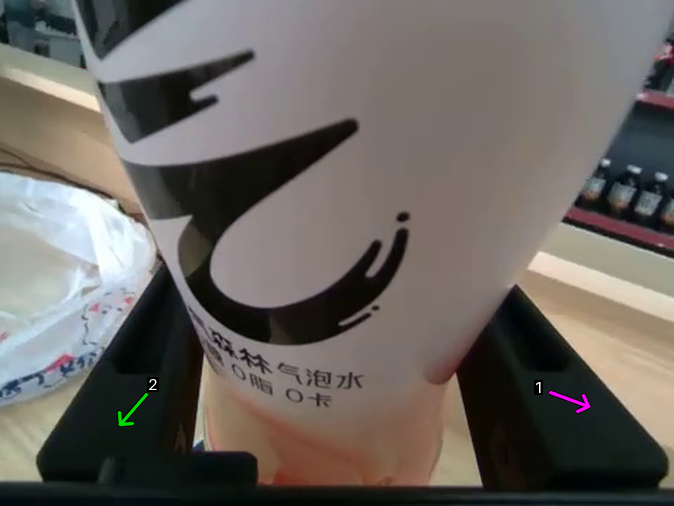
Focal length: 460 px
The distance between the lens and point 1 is 77 millimetres.
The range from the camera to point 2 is 67 millimetres.
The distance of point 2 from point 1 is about 73 millimetres.
